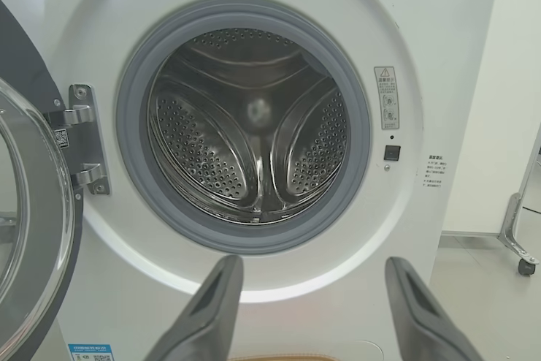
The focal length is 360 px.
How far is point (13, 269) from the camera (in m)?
0.34
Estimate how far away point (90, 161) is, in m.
0.46
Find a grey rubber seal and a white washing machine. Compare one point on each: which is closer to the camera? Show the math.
Grey rubber seal: at (227, 12), depth ~ 41.3 cm
White washing machine: at (207, 151), depth ~ 80.1 cm
Comparison: 41.3 < 80.1
Closer to the camera: grey rubber seal
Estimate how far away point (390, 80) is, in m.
0.46
